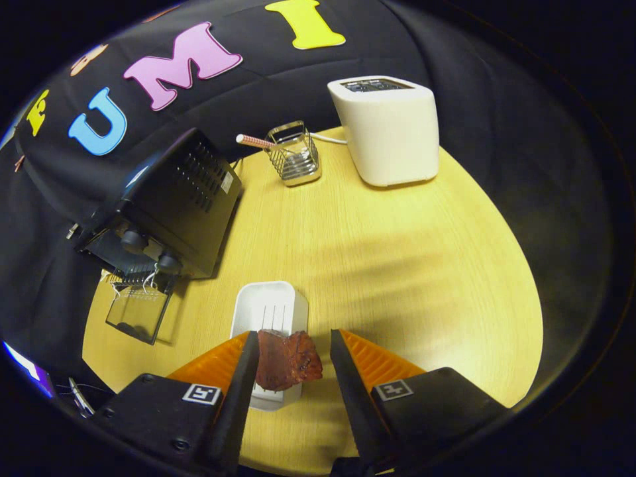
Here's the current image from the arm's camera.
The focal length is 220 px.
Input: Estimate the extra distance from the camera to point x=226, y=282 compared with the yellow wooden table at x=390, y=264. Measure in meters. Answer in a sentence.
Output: The gap is 0.057 m.
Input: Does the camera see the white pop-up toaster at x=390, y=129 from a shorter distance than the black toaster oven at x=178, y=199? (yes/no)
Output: Yes
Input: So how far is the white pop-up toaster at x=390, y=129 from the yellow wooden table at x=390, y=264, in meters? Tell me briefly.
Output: Estimated: 0.180 m.
